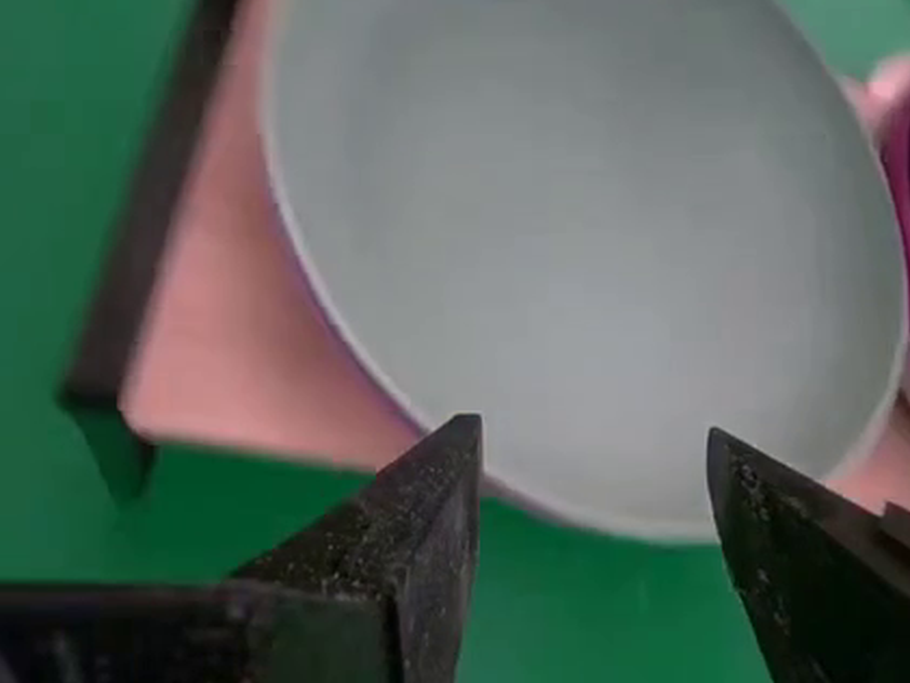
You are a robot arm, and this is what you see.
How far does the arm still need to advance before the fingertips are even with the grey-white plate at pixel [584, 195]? 13.0 cm
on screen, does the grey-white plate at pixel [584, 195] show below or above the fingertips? above
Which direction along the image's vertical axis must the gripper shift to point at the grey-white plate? up
